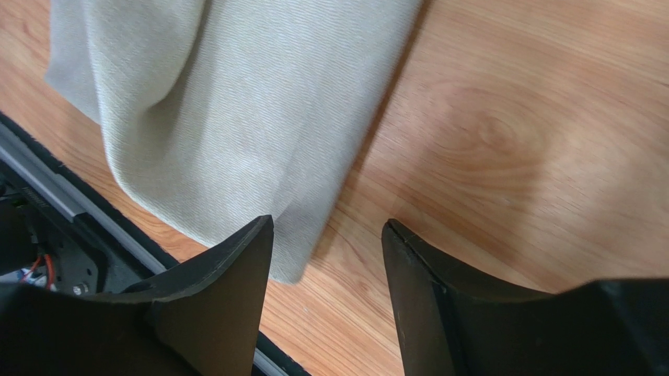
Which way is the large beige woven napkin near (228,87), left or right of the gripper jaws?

left

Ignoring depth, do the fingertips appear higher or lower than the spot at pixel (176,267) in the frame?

higher

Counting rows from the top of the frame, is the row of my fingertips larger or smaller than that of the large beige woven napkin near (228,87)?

larger

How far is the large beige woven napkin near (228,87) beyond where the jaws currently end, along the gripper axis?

around 2.3 inches

